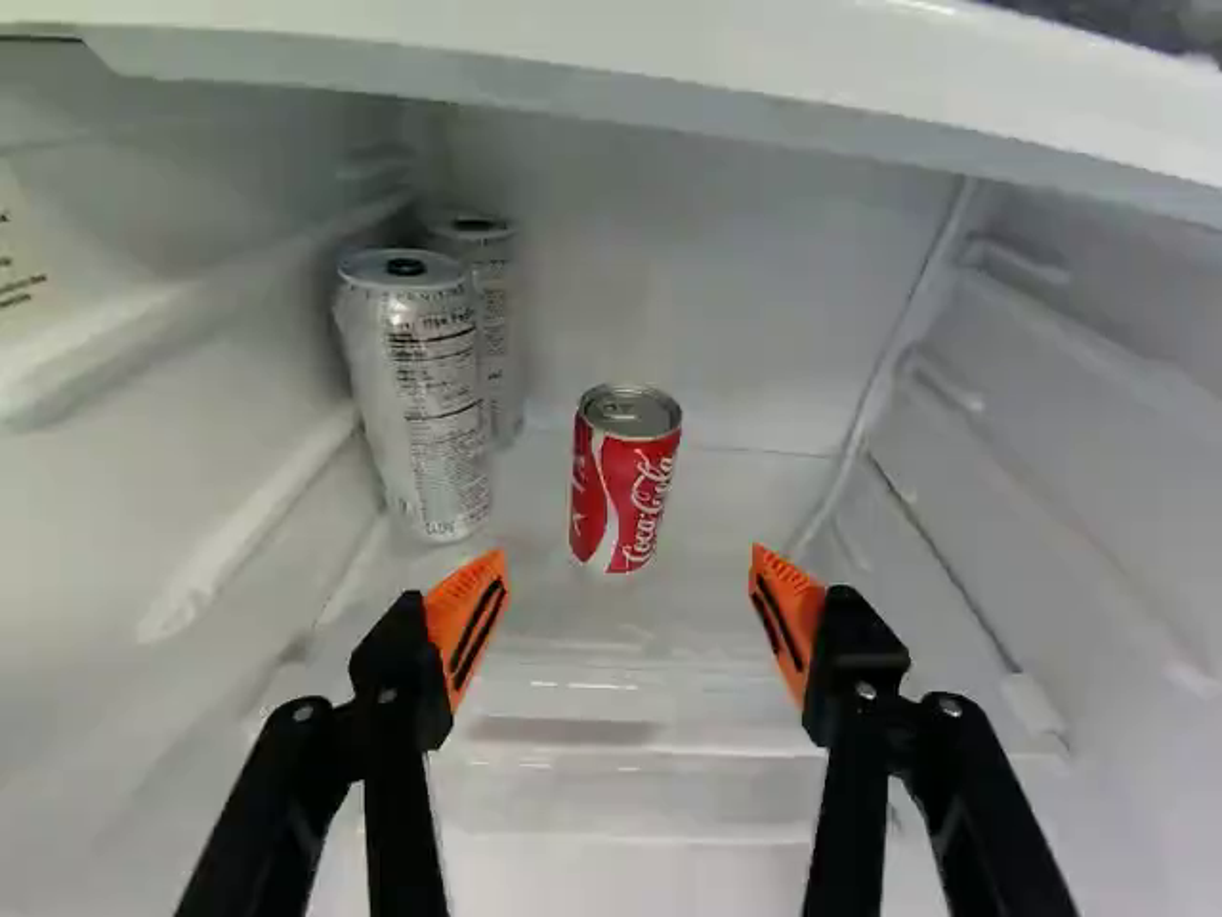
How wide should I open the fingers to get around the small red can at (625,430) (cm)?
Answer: 5.2 centimetres.
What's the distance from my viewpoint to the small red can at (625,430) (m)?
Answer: 0.222 metres.
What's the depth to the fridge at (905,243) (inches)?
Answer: 12.7 inches.
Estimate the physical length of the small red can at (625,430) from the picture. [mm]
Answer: 113 millimetres.
